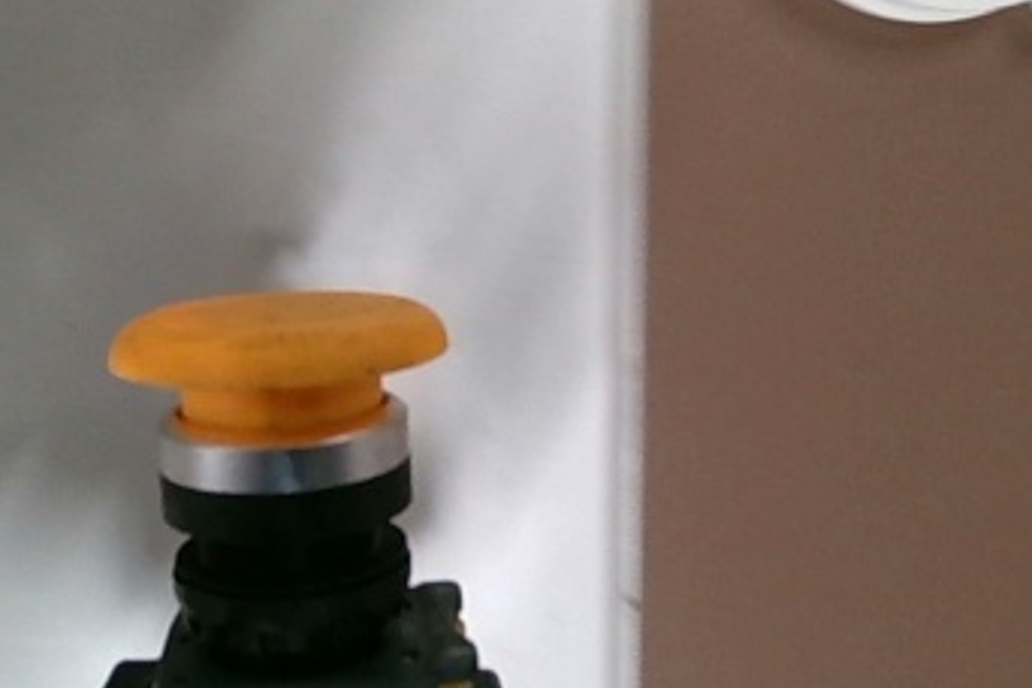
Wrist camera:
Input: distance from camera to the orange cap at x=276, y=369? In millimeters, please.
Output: About 136 millimeters from the camera.
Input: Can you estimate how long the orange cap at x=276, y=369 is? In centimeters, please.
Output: I make the orange cap at x=276, y=369 about 3.5 centimeters.
